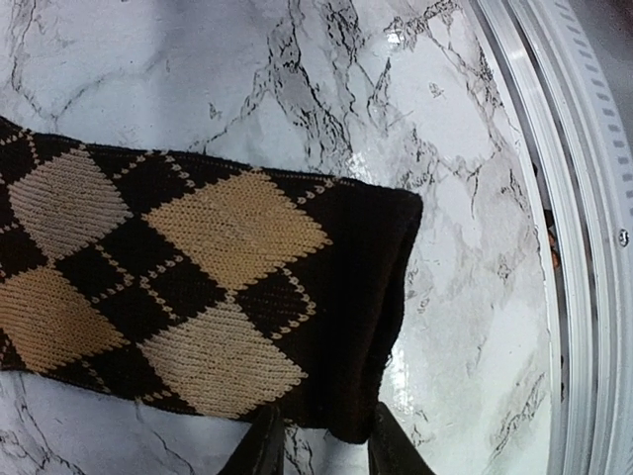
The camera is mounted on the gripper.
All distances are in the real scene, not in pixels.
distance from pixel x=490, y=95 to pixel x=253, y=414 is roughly 15.2 centimeters
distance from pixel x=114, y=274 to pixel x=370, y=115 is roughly 9.7 centimeters
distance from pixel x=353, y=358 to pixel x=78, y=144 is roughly 10.6 centimeters
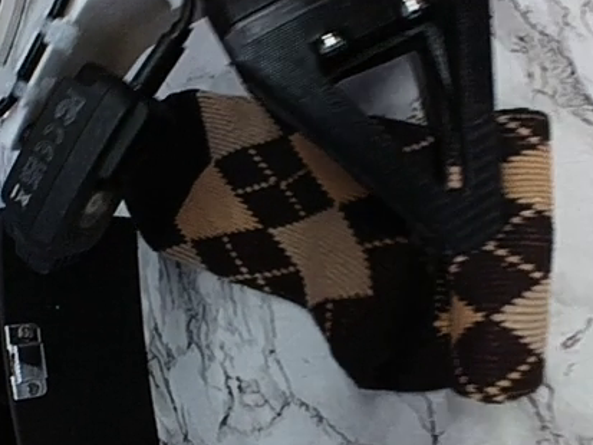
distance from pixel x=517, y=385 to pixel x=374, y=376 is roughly 4.7 centimeters
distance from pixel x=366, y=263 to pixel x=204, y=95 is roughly 10.3 centimeters
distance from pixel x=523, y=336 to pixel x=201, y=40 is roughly 19.6 centimeters
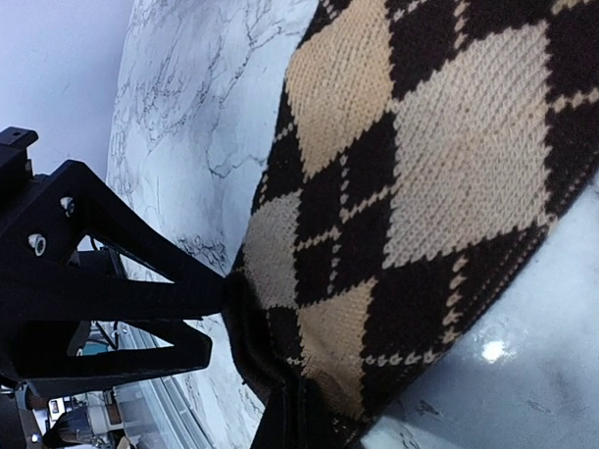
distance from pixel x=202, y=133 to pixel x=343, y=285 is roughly 12.1 centimeters
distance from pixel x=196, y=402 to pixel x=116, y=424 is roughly 67.8 centimeters
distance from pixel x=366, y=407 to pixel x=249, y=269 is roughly 5.9 centimeters
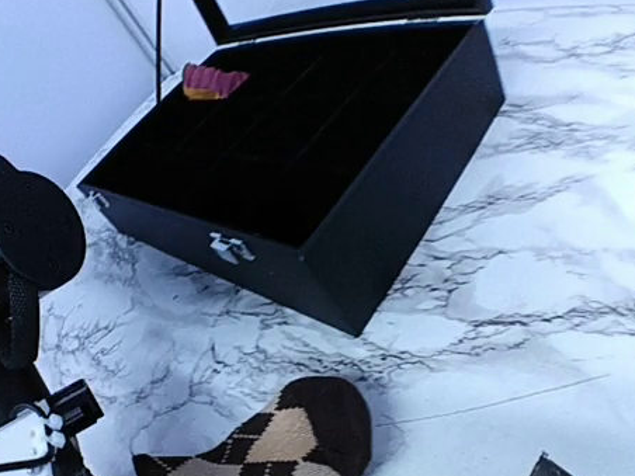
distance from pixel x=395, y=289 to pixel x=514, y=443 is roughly 12.4 centimeters
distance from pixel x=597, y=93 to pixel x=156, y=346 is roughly 40.8 centimeters
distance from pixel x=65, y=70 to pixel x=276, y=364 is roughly 74.1 centimeters
